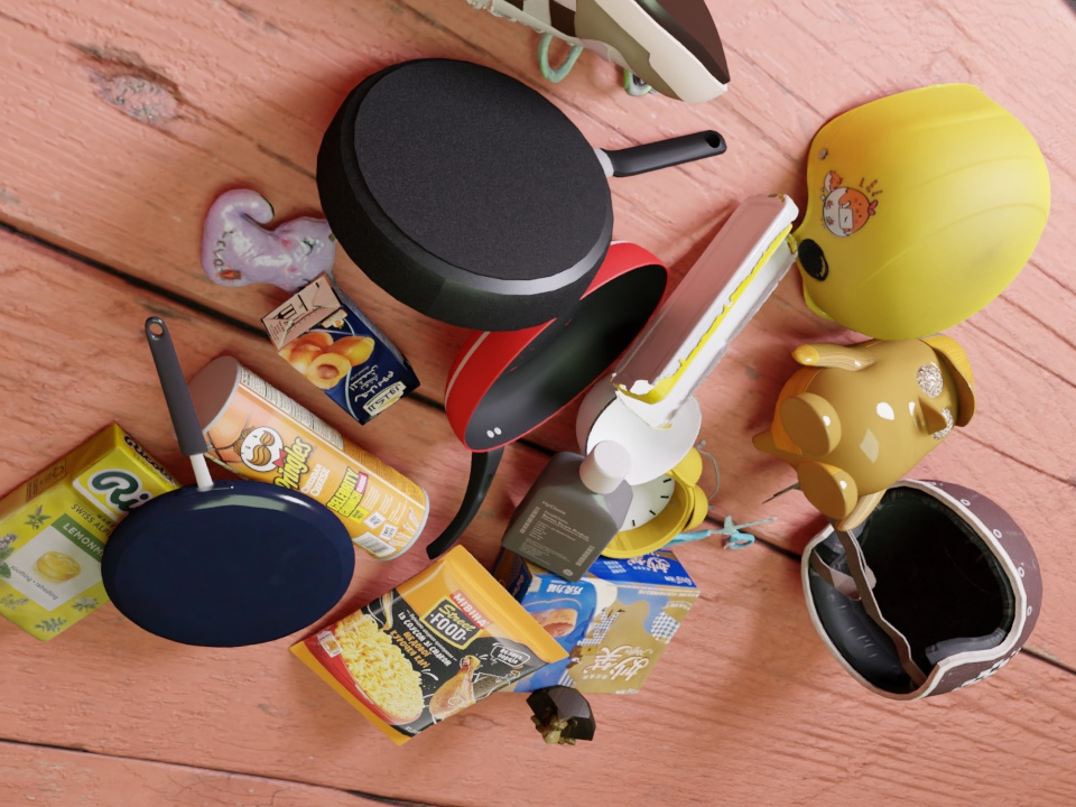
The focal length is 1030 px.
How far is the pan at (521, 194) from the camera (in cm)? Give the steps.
Endpoints: (318, 189), (724, 142)
Actual span ≈ 28.7 cm
Span in the image = √((724 - 318)² + (189 - 142)²) = 409 px
Distance = focal length · actual span / span in the image = 1030 · 28.7 / 409 = 72.3 cm
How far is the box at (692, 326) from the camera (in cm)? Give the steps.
Endpoints: (792, 201), (630, 411)
Actual span ≈ 21.8 cm
Span in the image = √((792 - 630)² + (411 - 201)²) = 265 px
Distance = focal length · actual span / span in the image = 1030 · 21.8 / 265 = 84.7 cm
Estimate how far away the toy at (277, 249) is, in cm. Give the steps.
Endpoints: (201, 243), (336, 244)
Actual span ≈ 9.7 cm
Span in the image = √((336 - 201)² + (244 - 243)²) = 135 px
Distance = focal length · actual span / span in the image = 1030 · 9.7 / 135 = 74.0 cm
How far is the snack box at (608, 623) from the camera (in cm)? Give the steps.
Endpoints: (498, 580), (693, 581)
Actual span ≈ 20.1 cm
Span in the image = √((693 - 498)² + (581 - 580)²) = 195 px
Distance = focal length · actual span / span in the image = 1030 · 20.1 / 195 = 106.2 cm
